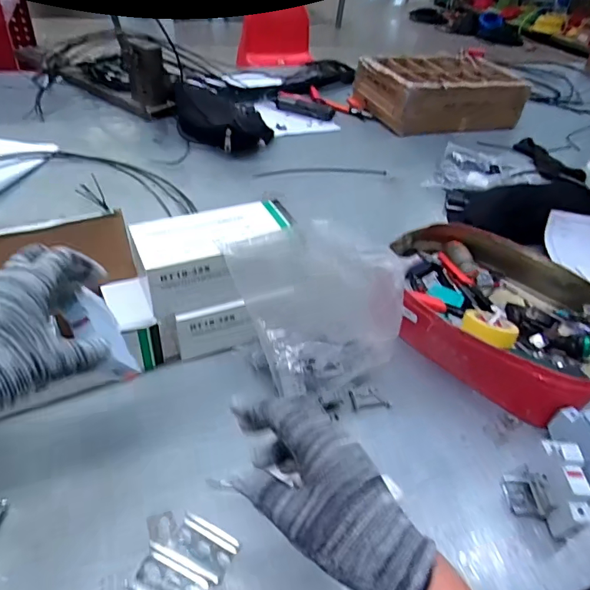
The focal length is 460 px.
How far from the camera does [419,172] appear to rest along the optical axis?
0.955 meters

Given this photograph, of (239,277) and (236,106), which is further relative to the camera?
(236,106)

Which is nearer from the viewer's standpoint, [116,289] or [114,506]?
[114,506]

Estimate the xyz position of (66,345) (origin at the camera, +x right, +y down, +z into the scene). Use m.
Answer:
(-0.153, 0.034, 0.305)

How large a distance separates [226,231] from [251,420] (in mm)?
258

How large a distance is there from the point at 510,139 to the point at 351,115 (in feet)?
1.340

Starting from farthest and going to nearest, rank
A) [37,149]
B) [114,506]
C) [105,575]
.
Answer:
[37,149] > [114,506] > [105,575]

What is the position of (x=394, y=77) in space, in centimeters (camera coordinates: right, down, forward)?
(24.3, -53.2, 111.7)

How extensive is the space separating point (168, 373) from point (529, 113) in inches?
53.25

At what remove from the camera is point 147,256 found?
0.476 metres

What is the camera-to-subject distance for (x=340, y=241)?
934 millimetres

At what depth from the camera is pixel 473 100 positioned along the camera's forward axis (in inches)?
44.60

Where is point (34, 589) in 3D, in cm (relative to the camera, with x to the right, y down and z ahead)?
(-20.6, 23.3, 36.1)

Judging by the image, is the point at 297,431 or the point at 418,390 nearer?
the point at 297,431

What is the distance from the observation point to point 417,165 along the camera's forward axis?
38.87 inches

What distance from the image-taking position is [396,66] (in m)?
1.151

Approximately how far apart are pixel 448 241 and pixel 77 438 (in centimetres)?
57.5

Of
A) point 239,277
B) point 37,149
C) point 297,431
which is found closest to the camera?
point 297,431

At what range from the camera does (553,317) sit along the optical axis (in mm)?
572

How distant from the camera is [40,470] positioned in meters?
0.436

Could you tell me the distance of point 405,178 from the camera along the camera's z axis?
936mm

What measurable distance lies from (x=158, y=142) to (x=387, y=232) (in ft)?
1.714

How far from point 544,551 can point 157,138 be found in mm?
971
